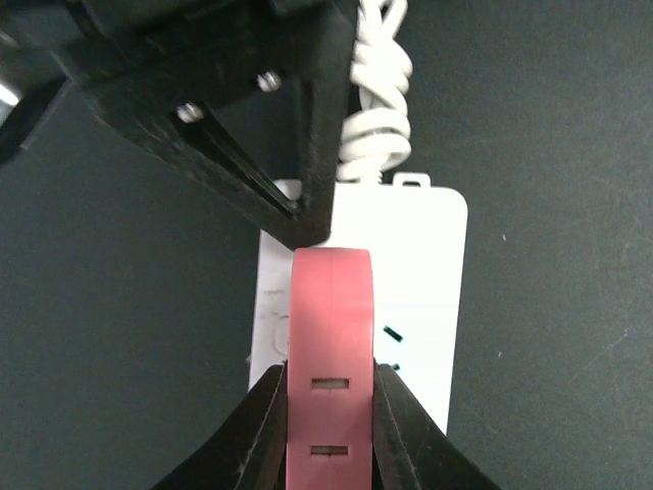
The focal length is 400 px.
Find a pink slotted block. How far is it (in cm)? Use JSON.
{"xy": [332, 296], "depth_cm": 7.7}
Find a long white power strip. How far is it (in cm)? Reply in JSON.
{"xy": [409, 222], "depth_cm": 14.5}
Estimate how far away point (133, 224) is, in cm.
21.3
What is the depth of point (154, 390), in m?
0.208
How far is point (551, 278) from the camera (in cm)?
15.8
